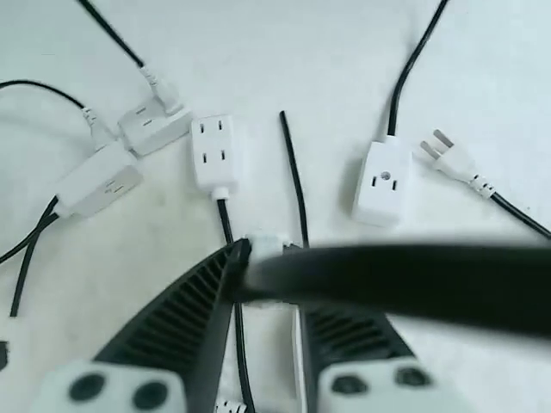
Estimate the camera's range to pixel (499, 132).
approximately 25.2 centimeters
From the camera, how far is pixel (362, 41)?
approximately 29.2 centimeters
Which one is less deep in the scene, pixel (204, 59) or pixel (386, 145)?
pixel (386, 145)
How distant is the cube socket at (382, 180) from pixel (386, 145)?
approximately 2.4 centimeters
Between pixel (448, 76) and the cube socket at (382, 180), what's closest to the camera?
the cube socket at (382, 180)
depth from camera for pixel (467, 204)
approximately 23.6 centimeters
